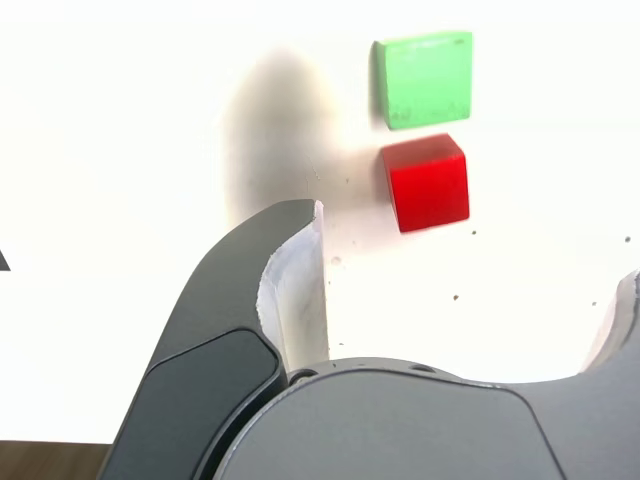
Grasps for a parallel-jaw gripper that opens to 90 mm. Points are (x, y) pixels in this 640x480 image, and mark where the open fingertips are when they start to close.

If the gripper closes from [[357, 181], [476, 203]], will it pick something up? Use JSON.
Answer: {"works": true}

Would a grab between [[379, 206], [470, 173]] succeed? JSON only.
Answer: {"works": true}

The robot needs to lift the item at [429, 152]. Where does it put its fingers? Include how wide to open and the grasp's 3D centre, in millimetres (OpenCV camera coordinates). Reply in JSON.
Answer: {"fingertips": [[370, 186], [473, 165]], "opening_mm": 63, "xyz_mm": [63, -39, 238]}

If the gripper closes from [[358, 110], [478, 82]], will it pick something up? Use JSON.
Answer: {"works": true}

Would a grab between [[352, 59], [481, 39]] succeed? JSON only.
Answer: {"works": true}

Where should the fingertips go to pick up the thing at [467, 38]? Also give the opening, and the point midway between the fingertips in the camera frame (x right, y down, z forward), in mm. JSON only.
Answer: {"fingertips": [[359, 84], [476, 63]], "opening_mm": 62, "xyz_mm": [54, -89, 209]}

